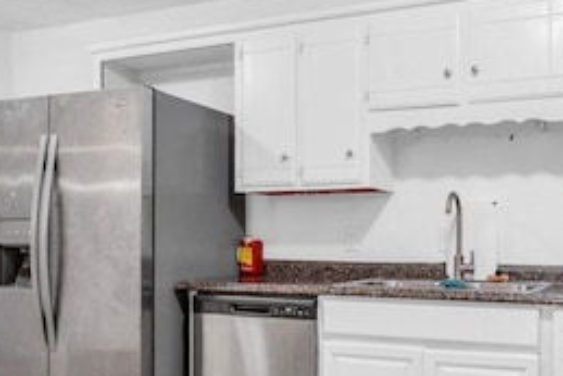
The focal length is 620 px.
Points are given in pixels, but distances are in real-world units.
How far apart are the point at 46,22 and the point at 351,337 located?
3107 mm

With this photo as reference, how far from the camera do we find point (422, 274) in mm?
3028

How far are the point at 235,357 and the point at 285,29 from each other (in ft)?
5.32

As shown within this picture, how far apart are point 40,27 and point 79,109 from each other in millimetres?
1713

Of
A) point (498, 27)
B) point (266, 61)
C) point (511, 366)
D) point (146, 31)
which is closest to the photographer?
point (511, 366)

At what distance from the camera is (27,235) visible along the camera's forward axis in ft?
10.6

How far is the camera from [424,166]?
3089 millimetres

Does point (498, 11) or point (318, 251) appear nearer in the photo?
point (498, 11)

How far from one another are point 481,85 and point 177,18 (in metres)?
2.10

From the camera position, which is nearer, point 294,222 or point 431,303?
point 431,303

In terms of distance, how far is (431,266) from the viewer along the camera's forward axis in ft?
9.89

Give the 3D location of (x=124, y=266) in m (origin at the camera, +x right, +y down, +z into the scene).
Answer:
(-0.68, 0.36, 2.92)

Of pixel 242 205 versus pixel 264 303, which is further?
pixel 242 205

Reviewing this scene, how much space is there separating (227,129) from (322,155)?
637mm

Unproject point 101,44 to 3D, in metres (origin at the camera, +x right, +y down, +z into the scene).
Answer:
(-1.01, -0.82, 3.97)

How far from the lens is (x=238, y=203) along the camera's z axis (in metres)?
3.55

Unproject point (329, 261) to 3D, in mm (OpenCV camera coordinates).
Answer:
(272, 403, 3309)

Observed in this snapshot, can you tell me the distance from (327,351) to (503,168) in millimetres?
1225

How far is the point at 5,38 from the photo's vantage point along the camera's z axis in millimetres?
4665

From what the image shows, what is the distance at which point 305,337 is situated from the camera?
267 cm

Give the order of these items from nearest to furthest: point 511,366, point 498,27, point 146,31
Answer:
point 511,366
point 498,27
point 146,31

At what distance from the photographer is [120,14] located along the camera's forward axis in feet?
13.9

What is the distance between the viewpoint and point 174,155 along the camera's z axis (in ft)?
10.1
